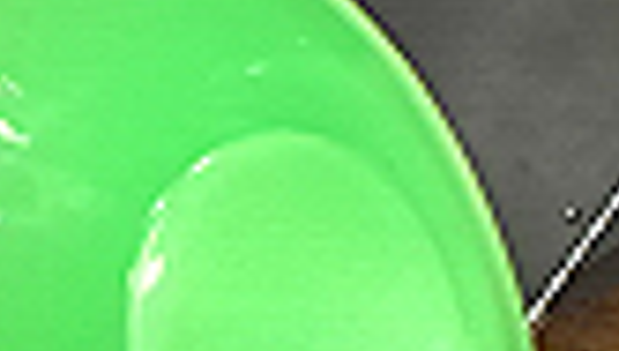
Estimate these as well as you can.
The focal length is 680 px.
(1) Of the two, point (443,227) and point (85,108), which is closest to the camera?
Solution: point (443,227)
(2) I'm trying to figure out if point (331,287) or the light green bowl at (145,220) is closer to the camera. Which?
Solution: point (331,287)
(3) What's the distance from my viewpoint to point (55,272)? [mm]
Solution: 193mm
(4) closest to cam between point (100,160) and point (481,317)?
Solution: point (481,317)
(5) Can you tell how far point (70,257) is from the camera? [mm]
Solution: 193mm
